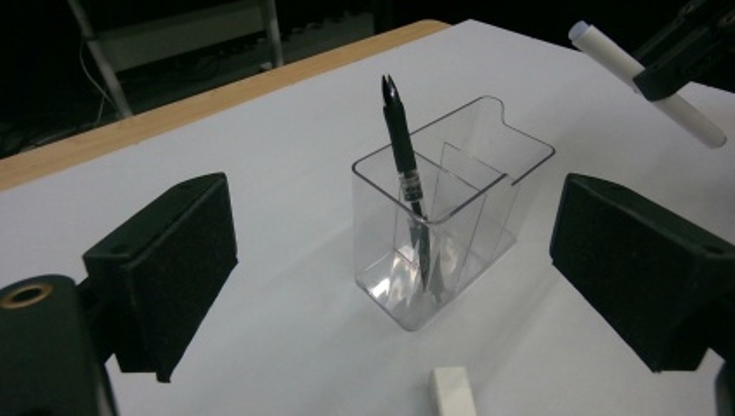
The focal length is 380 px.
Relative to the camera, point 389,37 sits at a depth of 65.0 centimeters.
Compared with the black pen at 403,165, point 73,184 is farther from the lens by 16.1 centimeters.
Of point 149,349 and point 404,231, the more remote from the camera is point 404,231.
